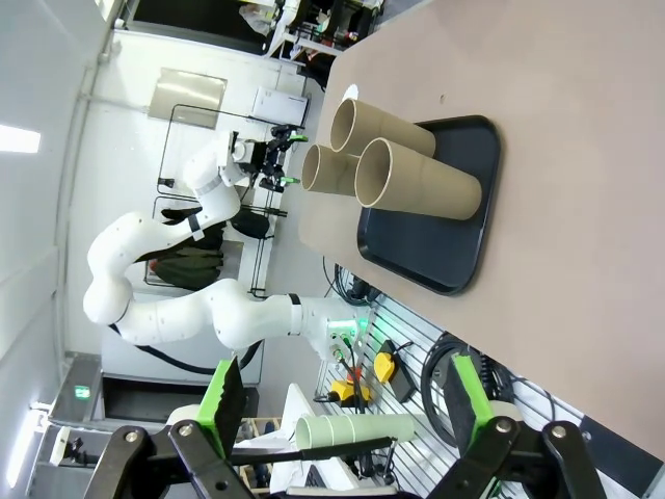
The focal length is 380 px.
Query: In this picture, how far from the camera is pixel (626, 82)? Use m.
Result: 0.28 metres
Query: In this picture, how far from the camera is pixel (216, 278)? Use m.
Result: 4.12 metres
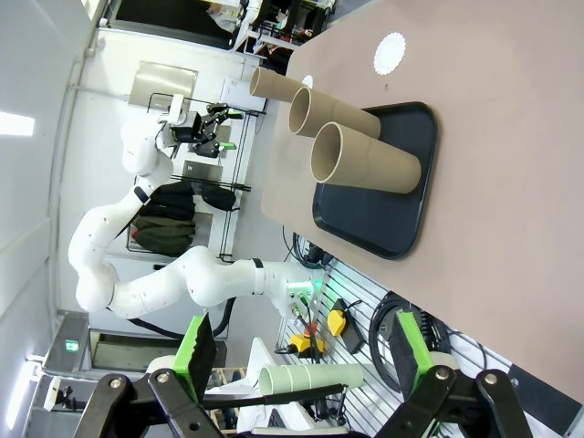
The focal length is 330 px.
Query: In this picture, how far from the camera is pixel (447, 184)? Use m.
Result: 0.44 metres
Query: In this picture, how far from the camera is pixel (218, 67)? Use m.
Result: 3.97 metres
